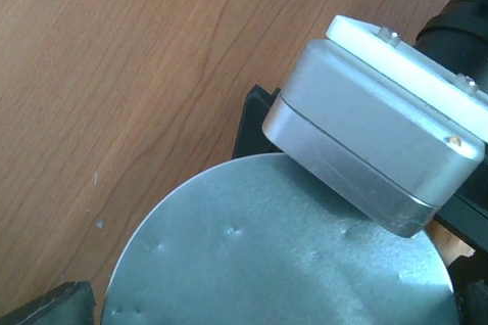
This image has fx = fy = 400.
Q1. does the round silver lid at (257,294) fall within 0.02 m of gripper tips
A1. Yes.

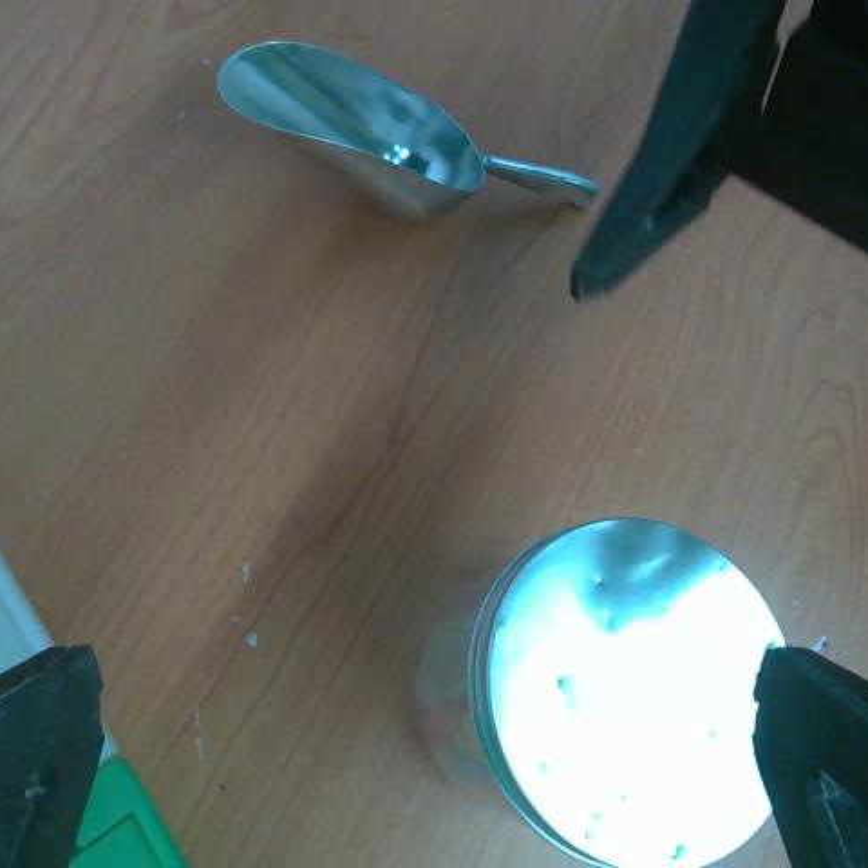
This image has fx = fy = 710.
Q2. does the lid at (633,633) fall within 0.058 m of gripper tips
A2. No.

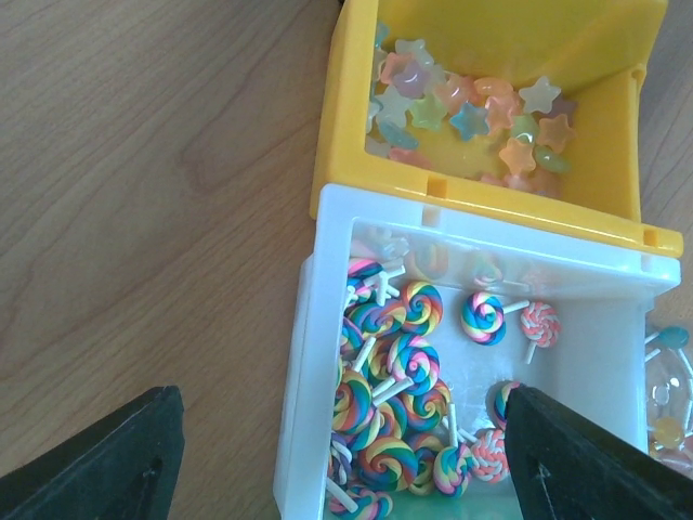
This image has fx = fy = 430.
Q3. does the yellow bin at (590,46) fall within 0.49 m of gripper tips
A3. Yes.

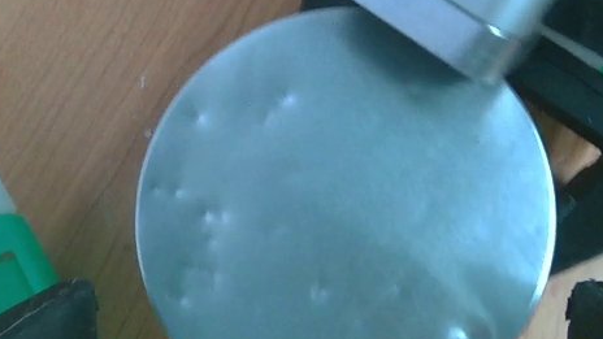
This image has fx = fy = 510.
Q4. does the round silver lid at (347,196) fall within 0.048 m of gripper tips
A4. Yes.

